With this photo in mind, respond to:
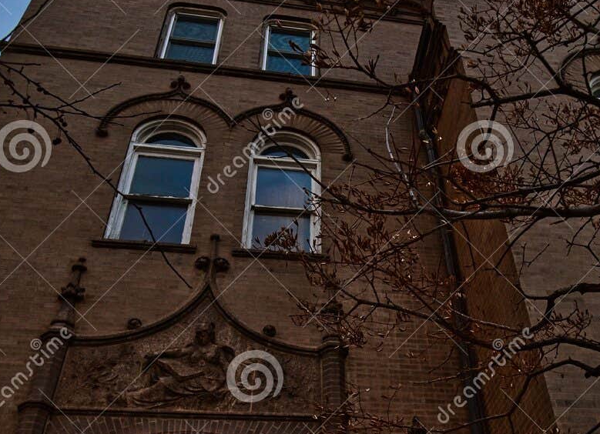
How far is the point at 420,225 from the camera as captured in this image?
9489 millimetres

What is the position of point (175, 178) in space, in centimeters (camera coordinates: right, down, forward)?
(-179, -54, 995)

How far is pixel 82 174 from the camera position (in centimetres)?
953

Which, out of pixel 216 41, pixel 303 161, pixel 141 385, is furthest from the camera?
pixel 216 41

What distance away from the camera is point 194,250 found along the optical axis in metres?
8.53

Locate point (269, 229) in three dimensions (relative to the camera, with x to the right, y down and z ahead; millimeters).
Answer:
(-412, 194, 9367)

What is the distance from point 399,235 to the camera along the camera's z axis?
8356 mm

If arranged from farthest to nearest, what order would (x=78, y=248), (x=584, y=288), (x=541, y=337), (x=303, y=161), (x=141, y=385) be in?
(x=303, y=161), (x=78, y=248), (x=141, y=385), (x=541, y=337), (x=584, y=288)

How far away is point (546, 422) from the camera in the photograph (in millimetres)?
5747

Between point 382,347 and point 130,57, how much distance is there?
6.82 m

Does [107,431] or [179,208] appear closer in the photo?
[107,431]

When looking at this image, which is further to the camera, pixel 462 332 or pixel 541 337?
pixel 541 337

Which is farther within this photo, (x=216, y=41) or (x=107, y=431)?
(x=216, y=41)

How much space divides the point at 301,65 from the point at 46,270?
632cm

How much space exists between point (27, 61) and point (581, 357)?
9896 millimetres

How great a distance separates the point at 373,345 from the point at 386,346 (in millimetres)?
161

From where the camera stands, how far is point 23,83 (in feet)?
35.2

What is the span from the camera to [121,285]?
8104 mm

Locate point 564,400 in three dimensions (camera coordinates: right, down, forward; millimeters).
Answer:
(2450, 1699, 5748)

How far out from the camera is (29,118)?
10.2 m

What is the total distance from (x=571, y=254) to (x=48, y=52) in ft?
29.5

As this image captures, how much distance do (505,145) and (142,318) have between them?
4.84 meters

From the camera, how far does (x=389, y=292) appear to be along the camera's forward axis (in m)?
8.10
